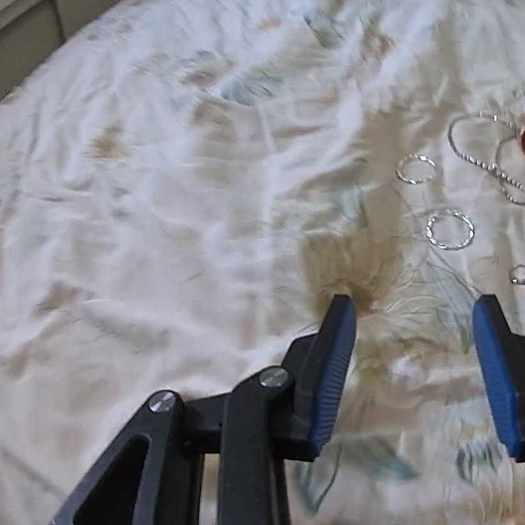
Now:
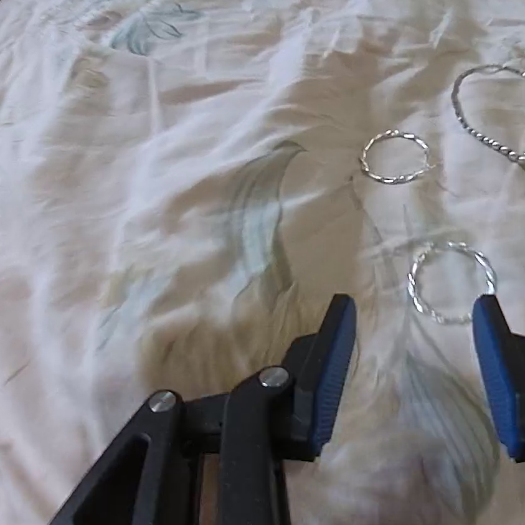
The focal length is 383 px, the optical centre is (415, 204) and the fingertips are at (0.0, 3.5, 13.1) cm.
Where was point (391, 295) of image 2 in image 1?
[418, 237]
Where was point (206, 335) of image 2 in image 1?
[331, 242]
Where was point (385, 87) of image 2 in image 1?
[408, 130]
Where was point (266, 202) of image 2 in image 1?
[352, 187]
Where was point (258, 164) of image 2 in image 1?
[347, 168]
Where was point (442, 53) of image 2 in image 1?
[441, 108]
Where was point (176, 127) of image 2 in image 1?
[288, 151]
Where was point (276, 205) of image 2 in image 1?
[358, 188]
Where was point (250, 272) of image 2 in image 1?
[348, 217]
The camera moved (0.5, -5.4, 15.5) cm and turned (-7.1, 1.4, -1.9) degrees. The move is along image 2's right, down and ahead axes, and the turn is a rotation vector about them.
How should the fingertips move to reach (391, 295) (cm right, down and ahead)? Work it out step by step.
In image 1: (418, 237)
Lens distortion: small
Corrected for the turn = (418, 237) rotated by (7.1, -1.4, 1.9) degrees = (408, 189)
Disparity in y = 189 - 295 = -106 px
Pixels from centre = 189 - 204 = -15 px
Depth = (focal length * move down - pixels from centre * move ahead) / disparity = (383 * (-5.4) - (-15) * 15.5) / (-106) = (-2068.2 - (-232.5)) / (-106) = -1835.7 / (-106) = 17.3 cm
Right of the camera = (x - centre x) * depth / focal length = (391 - 415) * 17.3 / 383 = -1.1 cm
Down from the camera = (y - centre y) * depth / focal length = (295 - 204) * 17.3 / 383 = 4.1 cm
From the fingertips = (right, down, depth) - fingertips = (-1.1, 4.1, 17.3) - (0.0, 3.5, 13.1) = (-1.1, 0.6, 4.2) cm
Would the fingertips close on that exact spot? no
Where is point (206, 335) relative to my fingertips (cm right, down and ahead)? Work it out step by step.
In image 1: (331, 242)
Lens distortion: too large to triangulate
Depth: about 11.4 cm
Right of the camera: about -7.3 cm
Down from the camera: about 4.6 cm
From the fingertips = (right, down, depth) - fingertips = (-7.3, 4.6, 11.4) - (0.0, 3.5, 13.1) = (-7.3, 1.1, -1.7) cm
Would the fingertips close on that exact spot? no
